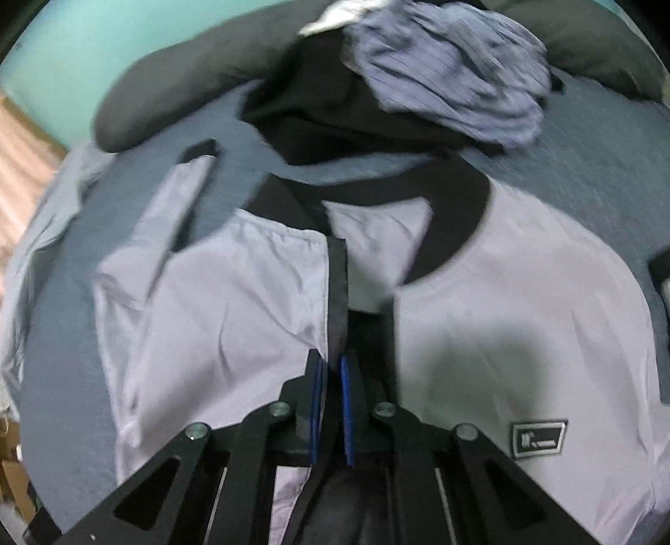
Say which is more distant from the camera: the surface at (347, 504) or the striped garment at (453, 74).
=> The striped garment at (453, 74).
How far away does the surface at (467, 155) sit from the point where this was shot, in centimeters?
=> 23.1 centimeters.
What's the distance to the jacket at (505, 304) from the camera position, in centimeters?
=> 13.7 centimeters.
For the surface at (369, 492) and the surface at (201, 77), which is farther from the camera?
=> The surface at (201, 77).
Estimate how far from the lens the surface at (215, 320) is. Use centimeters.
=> 16.2 centimeters.
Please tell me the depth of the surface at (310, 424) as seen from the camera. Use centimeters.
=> 8.0 centimeters.
